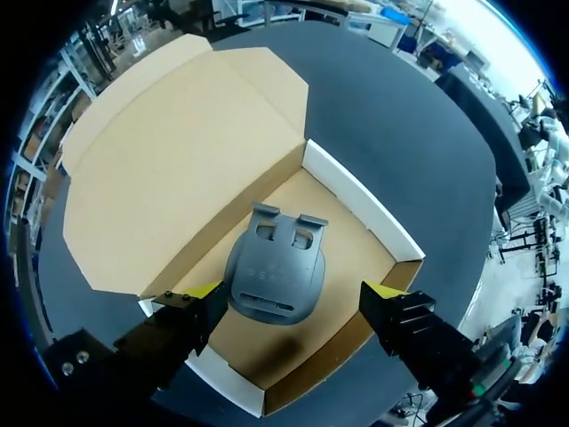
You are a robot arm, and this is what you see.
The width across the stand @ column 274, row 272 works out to 87 mm.
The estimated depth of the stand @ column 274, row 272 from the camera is 146 mm.
